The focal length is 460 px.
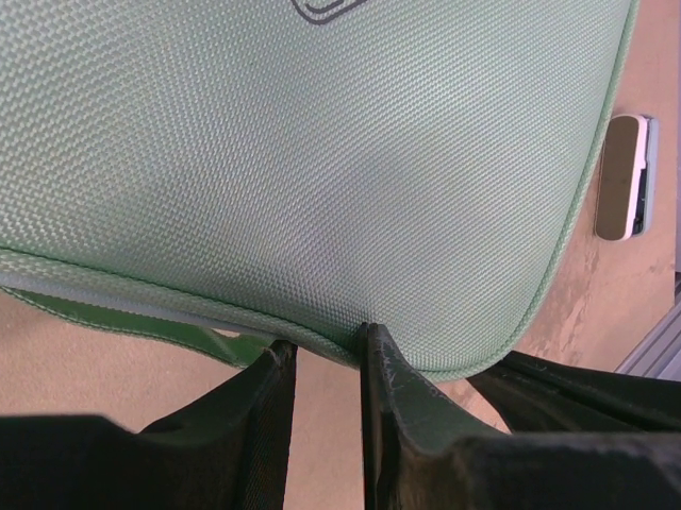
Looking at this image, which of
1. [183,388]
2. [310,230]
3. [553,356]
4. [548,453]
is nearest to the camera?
[548,453]

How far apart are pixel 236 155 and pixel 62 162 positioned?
0.038 m

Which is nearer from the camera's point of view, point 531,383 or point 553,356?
point 531,383

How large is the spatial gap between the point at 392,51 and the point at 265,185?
0.056 metres

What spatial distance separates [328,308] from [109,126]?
7.3 centimetres

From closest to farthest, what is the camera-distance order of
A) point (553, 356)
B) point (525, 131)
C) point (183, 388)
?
point (525, 131)
point (183, 388)
point (553, 356)

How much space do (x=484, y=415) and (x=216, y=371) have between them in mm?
227

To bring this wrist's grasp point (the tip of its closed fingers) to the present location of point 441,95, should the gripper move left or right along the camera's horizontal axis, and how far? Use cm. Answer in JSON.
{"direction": "right", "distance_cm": 3.4}

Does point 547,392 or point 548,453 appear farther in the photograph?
point 547,392

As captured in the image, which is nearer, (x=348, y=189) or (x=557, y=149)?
(x=348, y=189)

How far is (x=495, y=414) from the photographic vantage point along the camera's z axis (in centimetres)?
35.8

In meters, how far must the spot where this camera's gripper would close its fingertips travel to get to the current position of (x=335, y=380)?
0.122

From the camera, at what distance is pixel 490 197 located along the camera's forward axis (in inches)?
6.45

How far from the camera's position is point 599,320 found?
43.1 centimetres

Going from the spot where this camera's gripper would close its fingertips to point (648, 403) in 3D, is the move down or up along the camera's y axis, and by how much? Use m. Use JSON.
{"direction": "down", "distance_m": 0.026}

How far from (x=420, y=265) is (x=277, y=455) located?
7.9 cm

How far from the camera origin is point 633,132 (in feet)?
1.165

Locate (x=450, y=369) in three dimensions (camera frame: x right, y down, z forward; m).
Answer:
(0.041, 0.042, 0.168)

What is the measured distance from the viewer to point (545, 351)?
385 mm

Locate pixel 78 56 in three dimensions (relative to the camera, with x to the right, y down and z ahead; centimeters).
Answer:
(-5.5, -4.2, 9.8)

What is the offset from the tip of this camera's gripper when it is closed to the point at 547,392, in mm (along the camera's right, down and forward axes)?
(82, 27, 26)

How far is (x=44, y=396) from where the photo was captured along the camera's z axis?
18.1 centimetres

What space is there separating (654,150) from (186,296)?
0.410 m

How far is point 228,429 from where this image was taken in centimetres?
7.0

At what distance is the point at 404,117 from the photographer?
0.460ft

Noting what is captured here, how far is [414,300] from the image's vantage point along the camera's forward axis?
15.5 cm

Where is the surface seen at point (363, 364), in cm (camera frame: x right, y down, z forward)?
(0.7, 3.3, 13.6)
